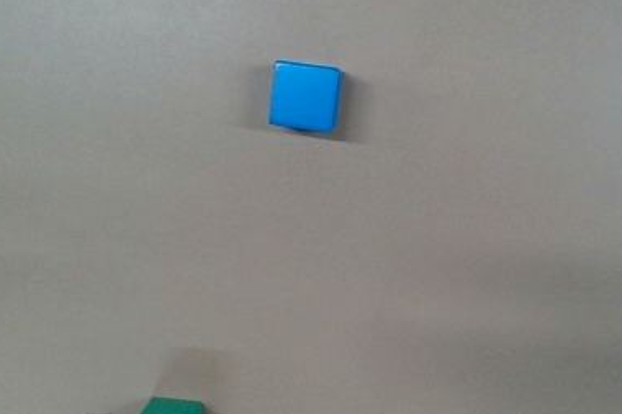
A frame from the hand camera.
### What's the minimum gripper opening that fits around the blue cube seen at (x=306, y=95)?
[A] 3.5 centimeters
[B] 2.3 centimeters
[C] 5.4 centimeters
[C]

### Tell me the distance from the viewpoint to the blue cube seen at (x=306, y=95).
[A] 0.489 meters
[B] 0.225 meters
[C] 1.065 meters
[A]

